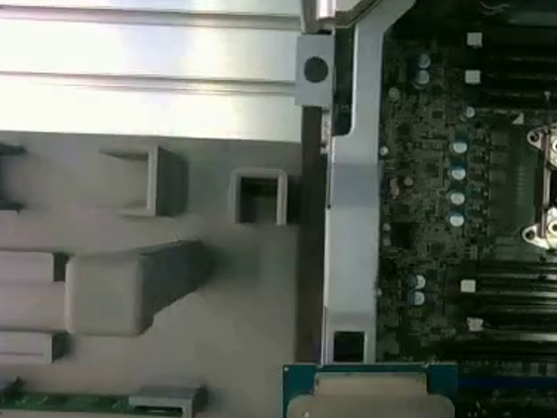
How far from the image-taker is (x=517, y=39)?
0.33m

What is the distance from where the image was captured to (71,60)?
367 millimetres

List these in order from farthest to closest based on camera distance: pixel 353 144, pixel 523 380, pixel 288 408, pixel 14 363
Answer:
pixel 14 363, pixel 523 380, pixel 353 144, pixel 288 408

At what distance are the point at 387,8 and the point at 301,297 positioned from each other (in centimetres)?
19.0

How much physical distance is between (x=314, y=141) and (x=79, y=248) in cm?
15.4

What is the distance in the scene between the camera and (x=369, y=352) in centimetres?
18.5

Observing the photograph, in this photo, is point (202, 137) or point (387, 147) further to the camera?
point (202, 137)

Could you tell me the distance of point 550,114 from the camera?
1.068ft

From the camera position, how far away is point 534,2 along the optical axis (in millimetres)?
295

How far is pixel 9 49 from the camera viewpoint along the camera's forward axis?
1.214 feet

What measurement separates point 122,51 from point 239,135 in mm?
87

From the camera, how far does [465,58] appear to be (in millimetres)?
328

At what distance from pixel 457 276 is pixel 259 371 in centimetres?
13.0

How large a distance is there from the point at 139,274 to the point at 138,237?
0.14 m

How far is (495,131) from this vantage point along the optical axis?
32.7 centimetres

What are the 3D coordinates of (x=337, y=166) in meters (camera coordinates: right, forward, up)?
(0.020, 0.199, 0.014)

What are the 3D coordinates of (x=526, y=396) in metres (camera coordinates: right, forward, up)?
(0.136, 0.307, -0.103)

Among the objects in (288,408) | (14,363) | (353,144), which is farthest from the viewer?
(14,363)

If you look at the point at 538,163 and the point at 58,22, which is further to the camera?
the point at 58,22

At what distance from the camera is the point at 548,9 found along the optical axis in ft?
0.99

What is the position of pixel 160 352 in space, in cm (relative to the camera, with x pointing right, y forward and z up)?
(-7.0, 35.6, -8.6)

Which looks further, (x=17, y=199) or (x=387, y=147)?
(x=17, y=199)

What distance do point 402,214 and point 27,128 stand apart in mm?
230
